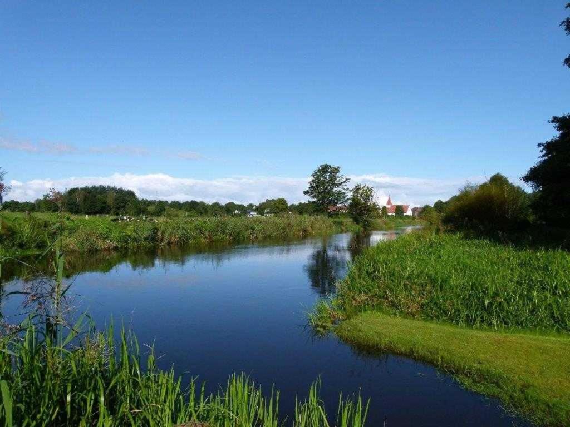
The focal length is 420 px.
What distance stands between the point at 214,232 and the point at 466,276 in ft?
90.7

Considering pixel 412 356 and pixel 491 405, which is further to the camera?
pixel 412 356

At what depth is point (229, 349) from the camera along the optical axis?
1003 cm

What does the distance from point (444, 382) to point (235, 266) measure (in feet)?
51.7

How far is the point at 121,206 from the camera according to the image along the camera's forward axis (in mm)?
61844

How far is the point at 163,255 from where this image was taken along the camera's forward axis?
26.9m

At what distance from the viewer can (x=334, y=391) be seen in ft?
25.3

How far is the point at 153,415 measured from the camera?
169 inches

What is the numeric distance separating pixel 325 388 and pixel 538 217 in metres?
17.9

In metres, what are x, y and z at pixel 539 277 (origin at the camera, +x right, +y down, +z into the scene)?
(6.39, 1.61, 10.65)

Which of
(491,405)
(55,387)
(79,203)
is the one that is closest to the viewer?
(55,387)

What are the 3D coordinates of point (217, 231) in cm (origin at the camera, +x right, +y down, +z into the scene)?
(-590, 158, 3703)

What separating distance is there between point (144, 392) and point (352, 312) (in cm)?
818

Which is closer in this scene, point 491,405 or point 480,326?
point 491,405

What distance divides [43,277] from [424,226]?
79.4 feet

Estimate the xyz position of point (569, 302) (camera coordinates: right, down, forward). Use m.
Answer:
(6.41, 2.00, 9.57)

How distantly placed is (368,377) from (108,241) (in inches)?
964

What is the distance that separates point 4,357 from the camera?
481 cm

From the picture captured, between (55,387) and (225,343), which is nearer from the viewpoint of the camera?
(55,387)

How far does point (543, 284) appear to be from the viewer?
411 inches

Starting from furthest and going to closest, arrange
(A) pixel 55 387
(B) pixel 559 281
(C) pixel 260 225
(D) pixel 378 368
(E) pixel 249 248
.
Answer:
1. (C) pixel 260 225
2. (E) pixel 249 248
3. (B) pixel 559 281
4. (D) pixel 378 368
5. (A) pixel 55 387

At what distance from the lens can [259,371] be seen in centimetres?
866

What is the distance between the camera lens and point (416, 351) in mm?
9070
